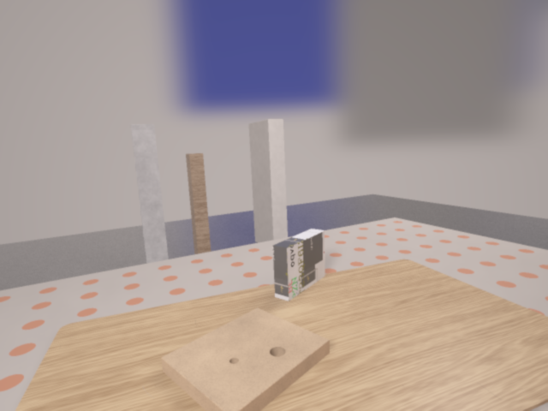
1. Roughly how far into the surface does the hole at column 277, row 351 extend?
0.4 inches
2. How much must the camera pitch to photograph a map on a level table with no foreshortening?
80°
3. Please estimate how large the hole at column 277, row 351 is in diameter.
0.6 inches
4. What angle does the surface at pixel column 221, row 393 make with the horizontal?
0°
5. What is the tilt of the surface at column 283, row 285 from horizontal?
90°
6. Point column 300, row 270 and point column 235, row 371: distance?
7.1 inches
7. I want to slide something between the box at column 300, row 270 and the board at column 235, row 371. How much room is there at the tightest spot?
2.1 inches
